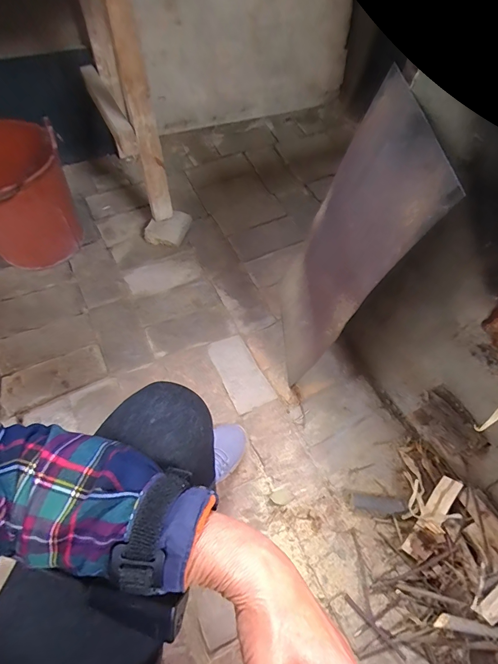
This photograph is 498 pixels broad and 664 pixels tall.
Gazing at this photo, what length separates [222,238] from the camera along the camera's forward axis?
114.7 centimetres

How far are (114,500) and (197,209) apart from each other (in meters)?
1.110

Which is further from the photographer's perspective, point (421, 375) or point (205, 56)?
point (205, 56)

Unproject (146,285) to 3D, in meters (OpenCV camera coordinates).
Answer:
(-0.301, -0.136, 1.043)

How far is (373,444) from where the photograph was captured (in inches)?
32.40

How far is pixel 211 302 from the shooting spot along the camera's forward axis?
40.66 inches

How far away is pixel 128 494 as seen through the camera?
0.245 metres

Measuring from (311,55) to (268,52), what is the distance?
0.559ft

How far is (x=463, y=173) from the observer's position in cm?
52.2

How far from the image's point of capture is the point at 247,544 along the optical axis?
0.782 feet

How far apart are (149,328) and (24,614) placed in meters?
0.737

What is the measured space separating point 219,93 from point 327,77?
44.9 centimetres

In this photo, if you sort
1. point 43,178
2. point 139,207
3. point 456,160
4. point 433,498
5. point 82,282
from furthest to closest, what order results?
1. point 139,207
2. point 82,282
3. point 43,178
4. point 433,498
5. point 456,160

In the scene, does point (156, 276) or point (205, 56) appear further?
point (205, 56)

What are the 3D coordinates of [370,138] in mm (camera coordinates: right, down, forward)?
(224, -358, 654)

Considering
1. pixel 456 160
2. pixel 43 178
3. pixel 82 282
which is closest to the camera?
pixel 456 160

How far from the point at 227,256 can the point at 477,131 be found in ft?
2.446

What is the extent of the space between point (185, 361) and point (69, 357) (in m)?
0.301

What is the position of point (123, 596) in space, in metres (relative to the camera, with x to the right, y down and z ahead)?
(-0.092, 0.194, 0.259)

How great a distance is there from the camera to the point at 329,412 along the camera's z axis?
0.867m

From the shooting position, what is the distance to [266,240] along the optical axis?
1157 millimetres

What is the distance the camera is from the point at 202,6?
112.2 centimetres

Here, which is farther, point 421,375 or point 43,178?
point 43,178
